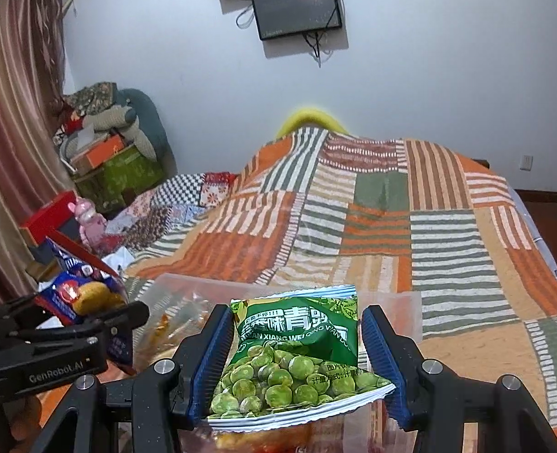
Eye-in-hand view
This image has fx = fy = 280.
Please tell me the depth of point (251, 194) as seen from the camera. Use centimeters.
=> about 57 cm
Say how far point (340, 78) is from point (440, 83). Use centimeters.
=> about 51 cm
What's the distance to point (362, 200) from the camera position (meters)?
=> about 0.52 m
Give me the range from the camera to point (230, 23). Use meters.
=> about 1.18 m
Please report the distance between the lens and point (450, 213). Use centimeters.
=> about 44 cm
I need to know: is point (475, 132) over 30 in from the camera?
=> yes
